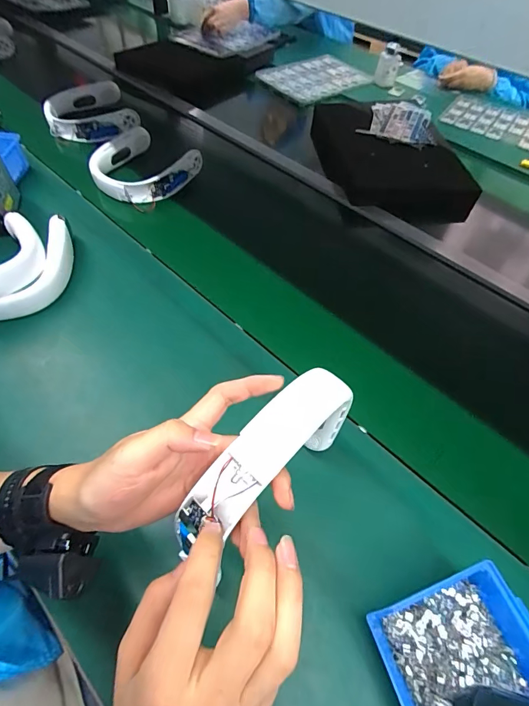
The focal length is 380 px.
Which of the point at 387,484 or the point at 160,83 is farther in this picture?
the point at 160,83

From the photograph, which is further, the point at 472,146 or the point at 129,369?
the point at 472,146

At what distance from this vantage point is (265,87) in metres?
1.189

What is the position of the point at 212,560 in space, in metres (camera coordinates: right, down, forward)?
(-0.031, 0.126, 0.229)

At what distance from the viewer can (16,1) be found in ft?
4.708

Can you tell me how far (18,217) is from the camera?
2.134 feet

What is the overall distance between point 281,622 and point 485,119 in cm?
146.3

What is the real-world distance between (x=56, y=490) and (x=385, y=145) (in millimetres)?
1001

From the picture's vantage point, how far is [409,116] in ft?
3.256

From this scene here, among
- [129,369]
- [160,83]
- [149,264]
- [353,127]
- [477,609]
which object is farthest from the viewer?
[160,83]

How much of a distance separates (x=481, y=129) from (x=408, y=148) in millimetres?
417

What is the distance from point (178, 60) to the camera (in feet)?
3.918

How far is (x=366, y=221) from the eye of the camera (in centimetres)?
85.9

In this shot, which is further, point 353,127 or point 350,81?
point 350,81

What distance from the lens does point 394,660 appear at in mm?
354

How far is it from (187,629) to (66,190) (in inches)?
34.25

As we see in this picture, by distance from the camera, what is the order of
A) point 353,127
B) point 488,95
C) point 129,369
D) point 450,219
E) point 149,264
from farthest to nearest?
point 488,95
point 353,127
point 450,219
point 149,264
point 129,369

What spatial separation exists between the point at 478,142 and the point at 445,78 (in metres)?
0.435

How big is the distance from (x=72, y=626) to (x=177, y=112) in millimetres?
1237

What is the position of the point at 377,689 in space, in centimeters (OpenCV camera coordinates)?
(10.7, 31.7, 35.4)

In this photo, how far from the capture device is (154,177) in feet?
2.547

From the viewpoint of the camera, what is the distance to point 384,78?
4.056 feet

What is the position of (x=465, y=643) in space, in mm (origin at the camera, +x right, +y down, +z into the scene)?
(197, 286, 369)
